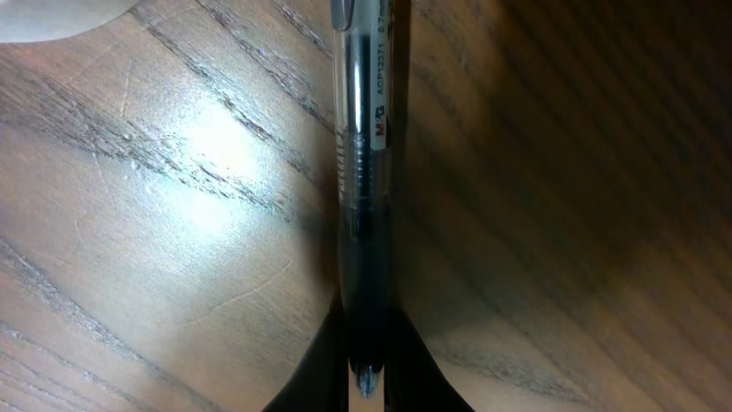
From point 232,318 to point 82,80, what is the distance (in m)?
0.06

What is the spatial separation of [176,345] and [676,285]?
13.0cm

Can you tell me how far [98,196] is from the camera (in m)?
0.08

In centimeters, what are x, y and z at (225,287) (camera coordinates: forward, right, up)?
(9.2, -3.4, -2.1)

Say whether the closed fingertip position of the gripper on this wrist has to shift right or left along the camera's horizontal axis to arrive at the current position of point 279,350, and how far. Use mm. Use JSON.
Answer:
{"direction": "left", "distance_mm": 22}

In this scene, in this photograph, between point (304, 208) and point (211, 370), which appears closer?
point (304, 208)

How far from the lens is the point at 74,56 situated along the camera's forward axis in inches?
2.75

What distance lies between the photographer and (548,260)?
8.8cm

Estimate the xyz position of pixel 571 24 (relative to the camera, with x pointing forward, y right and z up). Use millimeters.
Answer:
(67, 38, 33)

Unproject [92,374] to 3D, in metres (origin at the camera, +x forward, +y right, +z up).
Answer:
(0.105, -0.077, -0.049)

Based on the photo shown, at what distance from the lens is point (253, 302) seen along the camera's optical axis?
0.309 feet

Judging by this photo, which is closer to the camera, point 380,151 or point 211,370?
point 380,151

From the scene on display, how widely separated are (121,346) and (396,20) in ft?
0.35

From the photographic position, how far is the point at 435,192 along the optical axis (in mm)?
81

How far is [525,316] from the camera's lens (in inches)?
3.76

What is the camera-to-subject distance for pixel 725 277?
9.0cm

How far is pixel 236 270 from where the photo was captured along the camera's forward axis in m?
0.09

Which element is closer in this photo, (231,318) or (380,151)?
(380,151)

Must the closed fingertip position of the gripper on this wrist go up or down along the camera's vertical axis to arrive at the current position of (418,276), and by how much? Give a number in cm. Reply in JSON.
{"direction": "up", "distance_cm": 1.7}

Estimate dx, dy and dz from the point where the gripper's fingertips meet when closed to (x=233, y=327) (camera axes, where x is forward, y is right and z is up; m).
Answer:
(0.003, -0.034, 0.002)

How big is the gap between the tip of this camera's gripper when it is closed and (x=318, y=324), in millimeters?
12

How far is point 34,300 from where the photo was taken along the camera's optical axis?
9.4 centimetres

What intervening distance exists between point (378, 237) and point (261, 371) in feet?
0.18

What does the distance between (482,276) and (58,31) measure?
0.10 m

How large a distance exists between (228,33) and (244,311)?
0.07 metres
